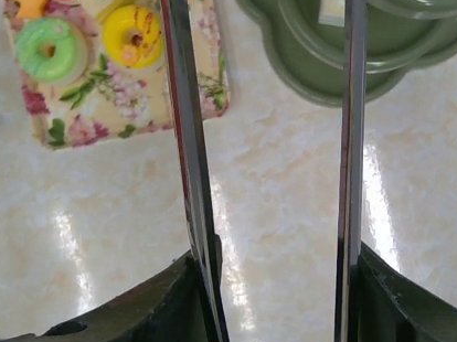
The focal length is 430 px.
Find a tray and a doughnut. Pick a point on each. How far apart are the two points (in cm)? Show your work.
Tray: at (109, 104), depth ~ 46.4 cm
Doughnut: at (51, 47), depth ~ 44.0 cm
Gap across the image ~ 7.4 cm
Depth gap = 46.4 - 44.0 = 2.4 cm
Straight-line distance = sqrt(gap across the image**2 + depth gap**2) = sqrt(7.4**2 + 2.4**2) = 7.8 cm
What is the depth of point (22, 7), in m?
0.445
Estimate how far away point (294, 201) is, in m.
0.479
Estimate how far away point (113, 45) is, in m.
0.430
